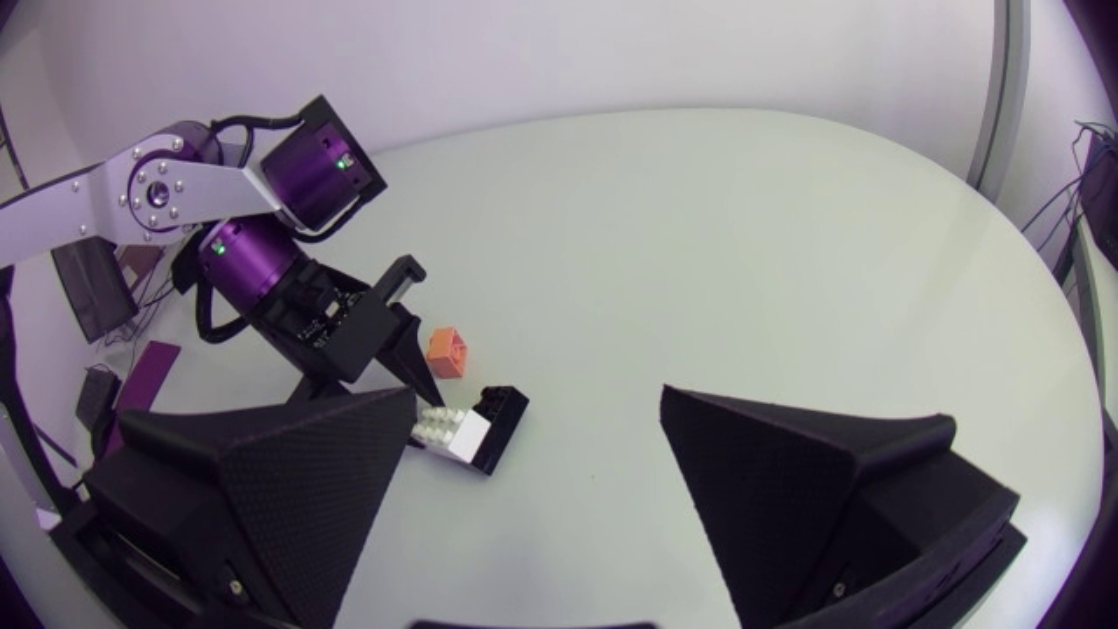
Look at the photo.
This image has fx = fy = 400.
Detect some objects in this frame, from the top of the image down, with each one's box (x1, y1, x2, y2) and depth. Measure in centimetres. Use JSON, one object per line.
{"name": "orange toy brick", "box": [426, 327, 468, 379], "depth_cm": 30.9}
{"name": "white toy brick", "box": [412, 407, 491, 465], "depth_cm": 24.0}

